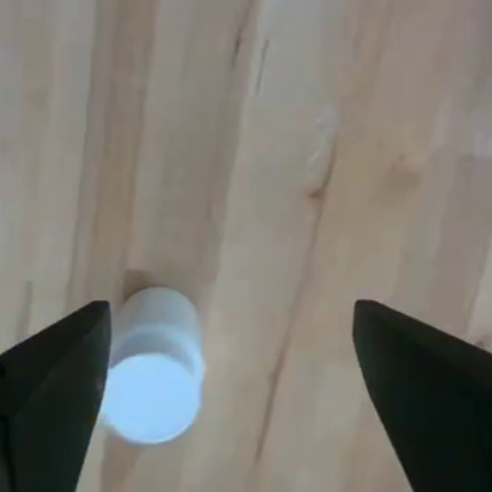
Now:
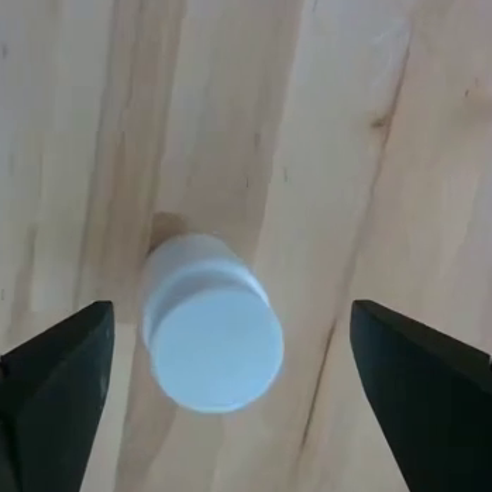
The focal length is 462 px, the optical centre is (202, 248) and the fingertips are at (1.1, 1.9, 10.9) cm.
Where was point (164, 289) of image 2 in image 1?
[125, 337]
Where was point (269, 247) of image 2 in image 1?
[222, 297]
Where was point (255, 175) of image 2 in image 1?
[209, 240]
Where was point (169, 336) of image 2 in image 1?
[114, 386]
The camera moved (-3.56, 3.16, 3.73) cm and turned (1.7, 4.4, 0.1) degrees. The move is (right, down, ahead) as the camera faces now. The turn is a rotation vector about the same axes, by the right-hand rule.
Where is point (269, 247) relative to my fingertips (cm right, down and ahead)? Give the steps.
Same point in image 1: (222, 297)
Lens distortion: small
Without the rotation = (222, 297) rotated by (-1.7, -4.4, -0.1) degrees = (187, 311)
Shift in x = 187 - 269 = -82 px
Pixels from centre = 187 - 202 = -15 px
Depth = (focal length × move right - pixels from centre × move ahead) / shift = (462 × (-3.56) - (-15) × 3.73) / (-82) = (-1644.72 - (-55.95)) / (-82) = -1588.77 / (-82) = 19.4 cm
Right of the camera = (x - centre x) × depth / focal length = (269 - 202) × 19.4 / 462 = 2.8 cm
Down from the camera = (y - centre y) × depth / focal length = (247 - 248) × 19.4 / 462 = 0.0 cm
From the fingertips = (right, down, depth) - fingertips = (2.8, 0.0, 19.4) - (1.1, 1.9, 10.9) = (1.7, -1.9, 8.5) cm
Is that point where the fingertips would close? no
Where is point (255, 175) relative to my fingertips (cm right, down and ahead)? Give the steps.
Same point in image 1: (209, 240)
Lens distortion: small
Without the rotation = (209, 240) rotated by (-1.7, -4.4, -0.1) degrees = (173, 254)
Shift in x = 173 - 255 = -82 px
Pixels from centre = 173 - 202 = -29 px
Depth = (focal length × move right - pixels from centre × move ahead) / shift = (462 × (-3.56) - (-29) × 3.73) / (-82) = (-1644.72 - (-108.17)) / (-82) = -1536.55 / (-82) = 18.7 cm
Right of the camera = (x - centre x) × depth / focal length = (255 - 202) × 18.7 / 462 = 2.1 cm
Down from the camera = (y - centre y) × depth / focal length = (175 - 248) × 18.7 / 462 = -3.0 cm
From the fingertips = (right, down, depth) - fingertips = (2.1, -3.0, 18.7) - (1.1, 1.9, 10.9) = (1.0, -4.9, 7.8) cm
Is that point where the fingertips would close? no
